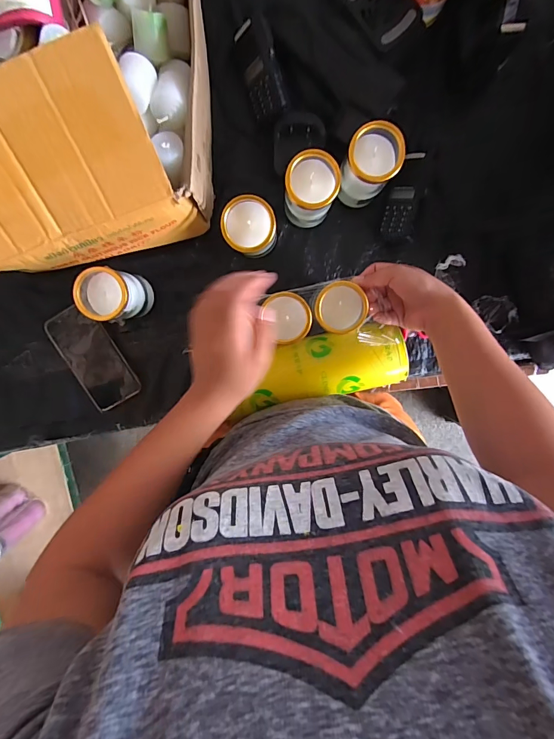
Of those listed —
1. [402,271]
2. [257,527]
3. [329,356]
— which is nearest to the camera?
[257,527]

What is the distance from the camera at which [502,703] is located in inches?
5.64

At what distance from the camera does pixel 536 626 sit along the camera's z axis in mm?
162

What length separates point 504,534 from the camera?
0.653 ft

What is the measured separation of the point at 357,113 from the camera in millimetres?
496

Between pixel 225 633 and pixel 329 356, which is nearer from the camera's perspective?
pixel 225 633

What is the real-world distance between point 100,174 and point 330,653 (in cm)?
43.9

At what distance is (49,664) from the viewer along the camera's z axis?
0.676 ft

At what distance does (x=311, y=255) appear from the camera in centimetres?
55.1

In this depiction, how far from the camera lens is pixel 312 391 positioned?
50.2cm

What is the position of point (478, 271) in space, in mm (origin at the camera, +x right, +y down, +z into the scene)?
(296, -144, 549)

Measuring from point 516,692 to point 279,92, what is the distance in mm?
598

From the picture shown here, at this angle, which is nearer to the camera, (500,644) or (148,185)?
(500,644)

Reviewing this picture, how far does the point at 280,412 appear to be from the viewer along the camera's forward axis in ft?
1.48

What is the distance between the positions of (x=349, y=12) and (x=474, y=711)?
65.9 cm

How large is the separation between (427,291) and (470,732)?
0.37 metres

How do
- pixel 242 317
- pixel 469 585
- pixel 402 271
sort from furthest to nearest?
1. pixel 402 271
2. pixel 242 317
3. pixel 469 585

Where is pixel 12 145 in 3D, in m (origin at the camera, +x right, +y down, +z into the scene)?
(-0.255, -0.217, 0.362)

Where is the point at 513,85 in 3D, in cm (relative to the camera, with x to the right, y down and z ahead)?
(31.6, -38.0, 50.0)

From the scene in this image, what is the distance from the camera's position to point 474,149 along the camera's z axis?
1.716 ft

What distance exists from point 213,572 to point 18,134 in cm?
42.7

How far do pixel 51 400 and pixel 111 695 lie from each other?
0.53 meters
